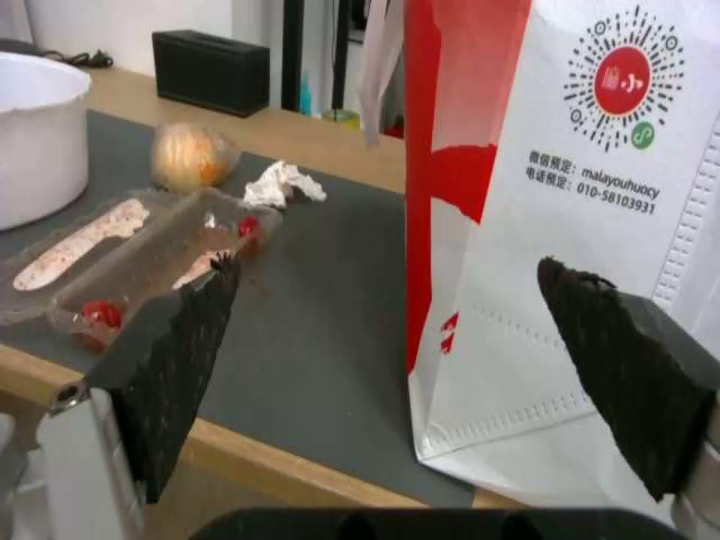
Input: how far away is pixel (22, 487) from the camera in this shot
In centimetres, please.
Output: 7cm
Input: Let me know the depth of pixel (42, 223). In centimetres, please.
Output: 38cm
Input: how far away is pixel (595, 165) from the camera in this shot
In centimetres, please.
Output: 17cm
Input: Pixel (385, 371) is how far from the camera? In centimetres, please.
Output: 31cm
